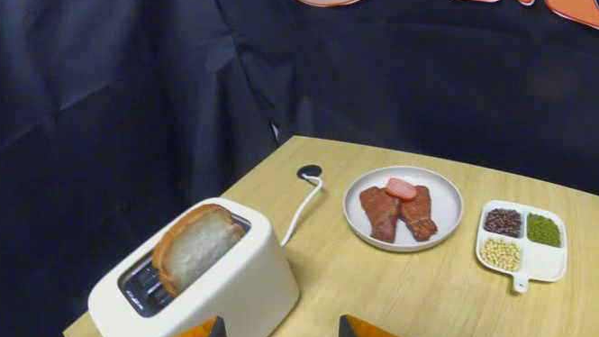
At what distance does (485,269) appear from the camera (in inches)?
13.12

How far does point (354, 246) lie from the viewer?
433mm

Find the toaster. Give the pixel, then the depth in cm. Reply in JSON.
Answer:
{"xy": [203, 289], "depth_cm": 22.0}

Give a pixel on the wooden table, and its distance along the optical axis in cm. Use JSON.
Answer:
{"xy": [509, 316], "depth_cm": 25.6}

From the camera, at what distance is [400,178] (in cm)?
54.2

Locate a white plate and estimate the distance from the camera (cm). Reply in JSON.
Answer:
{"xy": [446, 195], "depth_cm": 47.5}

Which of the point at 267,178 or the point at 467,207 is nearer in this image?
the point at 467,207

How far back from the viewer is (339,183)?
597 mm

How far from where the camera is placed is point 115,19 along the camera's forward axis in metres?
0.662

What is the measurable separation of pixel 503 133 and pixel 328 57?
20.44 inches

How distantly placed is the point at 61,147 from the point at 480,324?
985mm

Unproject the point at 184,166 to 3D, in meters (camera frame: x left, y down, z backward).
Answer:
(0.397, -0.016, -0.969)

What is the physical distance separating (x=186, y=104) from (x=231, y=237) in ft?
2.576

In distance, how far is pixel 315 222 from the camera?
19.78 inches

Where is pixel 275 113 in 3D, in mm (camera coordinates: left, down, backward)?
(86, -232, -1052)

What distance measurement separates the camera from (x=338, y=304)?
345 millimetres

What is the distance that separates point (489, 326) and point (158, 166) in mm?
949

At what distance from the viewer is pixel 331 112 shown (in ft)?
3.047

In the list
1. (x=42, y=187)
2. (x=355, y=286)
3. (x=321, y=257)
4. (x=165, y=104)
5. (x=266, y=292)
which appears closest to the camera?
(x=266, y=292)
